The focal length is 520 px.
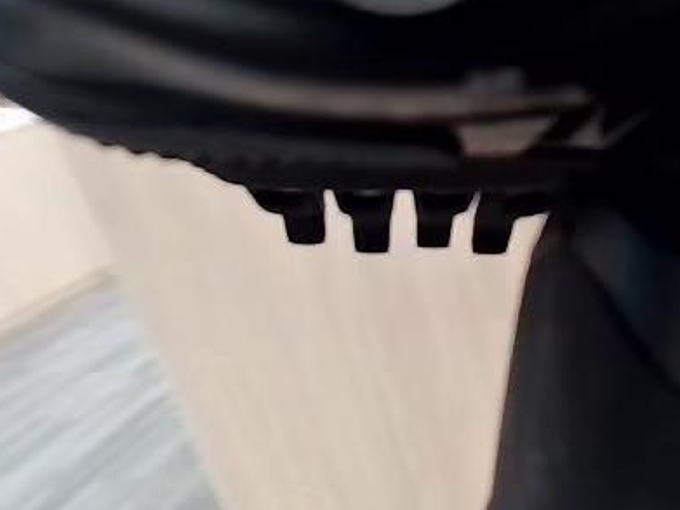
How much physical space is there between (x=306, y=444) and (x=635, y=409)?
831 mm

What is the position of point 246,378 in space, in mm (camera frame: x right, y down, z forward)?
(-144, 198, 830)

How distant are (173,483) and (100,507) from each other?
0.175 metres

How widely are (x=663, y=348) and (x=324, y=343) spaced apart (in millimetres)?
645

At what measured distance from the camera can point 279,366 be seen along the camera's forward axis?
0.764 meters

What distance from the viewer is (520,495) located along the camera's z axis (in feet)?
0.199

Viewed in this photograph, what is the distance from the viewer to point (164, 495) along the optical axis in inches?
49.34

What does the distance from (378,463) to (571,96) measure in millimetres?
775

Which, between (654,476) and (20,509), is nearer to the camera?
(654,476)

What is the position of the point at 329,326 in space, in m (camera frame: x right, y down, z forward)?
(-0.011, 0.095, 0.660)

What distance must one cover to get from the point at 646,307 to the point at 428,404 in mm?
611

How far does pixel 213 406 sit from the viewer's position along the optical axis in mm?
933

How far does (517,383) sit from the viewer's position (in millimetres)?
62

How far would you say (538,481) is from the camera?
0.058 metres

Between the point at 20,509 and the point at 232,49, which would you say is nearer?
the point at 232,49

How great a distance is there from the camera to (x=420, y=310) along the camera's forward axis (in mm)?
563

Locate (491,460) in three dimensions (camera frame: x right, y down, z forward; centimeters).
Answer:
(18.8, 25.7, 61.4)

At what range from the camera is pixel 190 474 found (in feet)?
4.250

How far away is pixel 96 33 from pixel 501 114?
1.32 inches

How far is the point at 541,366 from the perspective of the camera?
58 millimetres
